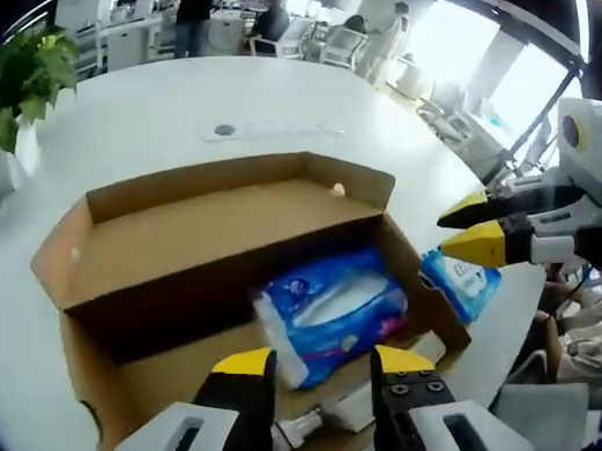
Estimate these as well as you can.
### Say the depth of the spot at pixel column 331, row 87.
The depth at the spot at pixel column 331, row 87 is 71.6 cm.

### From the spot at pixel column 422, row 303, how far is the spot at pixel column 372, row 218?
The real-world distance between the spot at pixel column 422, row 303 and the spot at pixel column 372, row 218 is approximately 9.6 cm.

### Range to the spot at pixel column 454, row 113?
The distance between the lens and the spot at pixel column 454, row 113 is 223.4 cm.

### Of the two, the spot at pixel column 418, row 73 and the spot at pixel column 179, row 159, which is closest to the camera?
Of the spot at pixel column 418, row 73 and the spot at pixel column 179, row 159, the shallower in depth is the spot at pixel column 179, row 159.

